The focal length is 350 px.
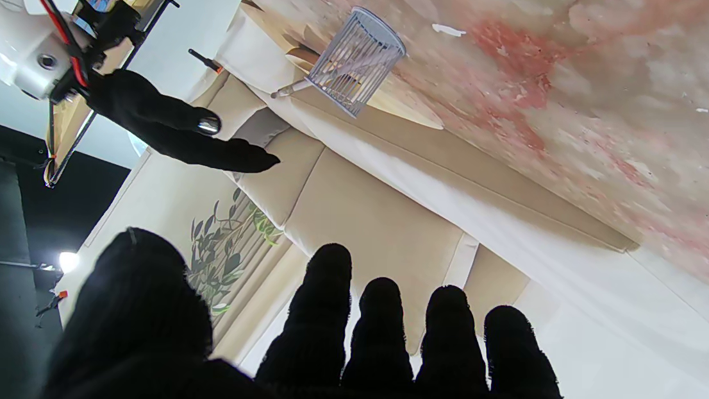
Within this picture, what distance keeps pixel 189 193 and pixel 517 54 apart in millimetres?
1013

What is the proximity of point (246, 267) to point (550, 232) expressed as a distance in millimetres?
659

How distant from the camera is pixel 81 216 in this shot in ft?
14.742

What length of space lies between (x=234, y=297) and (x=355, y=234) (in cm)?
35.9

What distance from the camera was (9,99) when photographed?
159.53 inches

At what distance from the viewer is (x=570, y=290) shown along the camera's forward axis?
49.5 centimetres

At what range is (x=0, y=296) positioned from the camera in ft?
9.691

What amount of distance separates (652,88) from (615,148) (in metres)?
0.105

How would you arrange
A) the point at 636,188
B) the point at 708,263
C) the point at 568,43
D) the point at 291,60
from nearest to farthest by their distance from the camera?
the point at 568,43, the point at 636,188, the point at 708,263, the point at 291,60

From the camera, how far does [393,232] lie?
669 mm

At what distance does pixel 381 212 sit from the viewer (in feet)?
2.294

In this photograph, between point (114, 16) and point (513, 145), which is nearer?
point (114, 16)

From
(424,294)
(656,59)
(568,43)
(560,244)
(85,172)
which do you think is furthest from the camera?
(85,172)

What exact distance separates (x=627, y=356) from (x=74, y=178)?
6085 mm

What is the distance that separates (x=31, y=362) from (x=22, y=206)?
2.128 metres

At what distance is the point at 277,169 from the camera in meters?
0.886

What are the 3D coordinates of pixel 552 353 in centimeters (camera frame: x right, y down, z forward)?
(27.8, 21.6, 48.1)

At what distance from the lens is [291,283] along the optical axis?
30.52 inches

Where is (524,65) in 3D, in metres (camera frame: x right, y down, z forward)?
(0.127, -0.100, 0.260)

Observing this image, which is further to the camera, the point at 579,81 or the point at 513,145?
the point at 513,145

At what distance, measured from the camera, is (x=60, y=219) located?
13.881ft

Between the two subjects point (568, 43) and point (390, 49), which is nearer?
point (568, 43)

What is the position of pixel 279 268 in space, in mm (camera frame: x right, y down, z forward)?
(-172, 158, 804)
